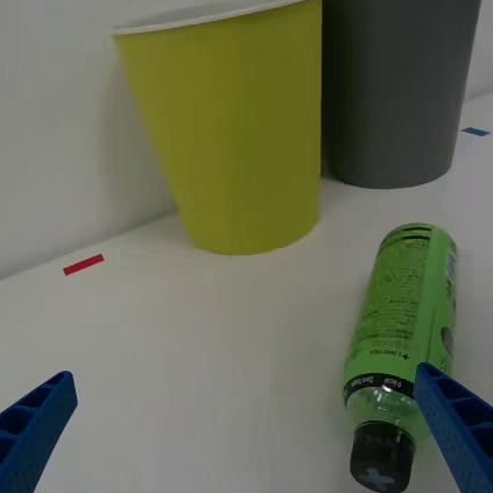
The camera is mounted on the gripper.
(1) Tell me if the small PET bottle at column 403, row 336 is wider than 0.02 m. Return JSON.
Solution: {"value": true}
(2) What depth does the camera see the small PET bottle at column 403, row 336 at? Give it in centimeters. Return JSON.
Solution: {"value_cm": 27}
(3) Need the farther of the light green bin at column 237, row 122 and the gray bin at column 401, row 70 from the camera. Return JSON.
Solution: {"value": "gray bin"}
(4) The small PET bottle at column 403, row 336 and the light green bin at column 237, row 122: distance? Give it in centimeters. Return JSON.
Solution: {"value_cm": 23}
